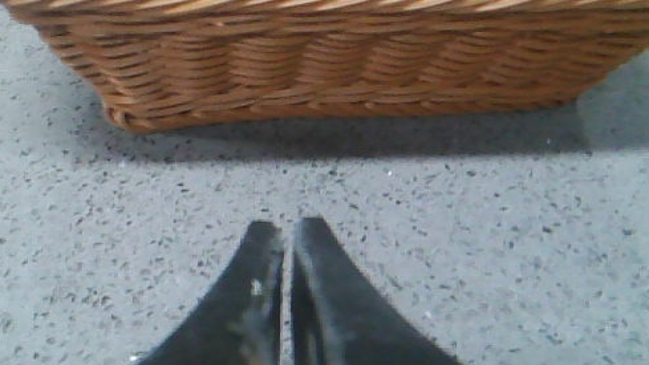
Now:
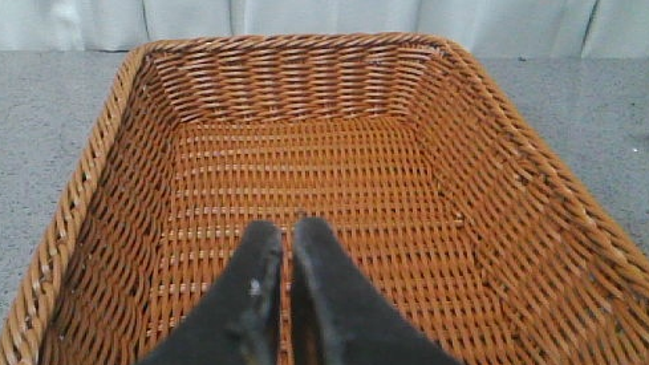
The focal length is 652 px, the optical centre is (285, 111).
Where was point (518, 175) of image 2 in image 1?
out of view
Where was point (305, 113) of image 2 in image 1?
out of view
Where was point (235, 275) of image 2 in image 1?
on the gripper
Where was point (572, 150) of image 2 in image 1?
out of view
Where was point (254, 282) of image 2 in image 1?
on the gripper
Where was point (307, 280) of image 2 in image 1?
on the gripper
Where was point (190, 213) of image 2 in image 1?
out of view
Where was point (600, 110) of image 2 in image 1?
out of view
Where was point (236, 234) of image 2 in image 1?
out of view
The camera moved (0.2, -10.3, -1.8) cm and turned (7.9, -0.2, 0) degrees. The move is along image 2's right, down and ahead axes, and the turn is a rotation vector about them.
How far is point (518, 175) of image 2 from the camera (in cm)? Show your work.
Match in image 1: out of view, so can't triangulate
Estimated depth ≈ 34.6 cm
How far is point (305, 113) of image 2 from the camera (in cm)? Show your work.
Match in image 1: out of view, so can't triangulate
Estimated depth ≈ 49.6 cm
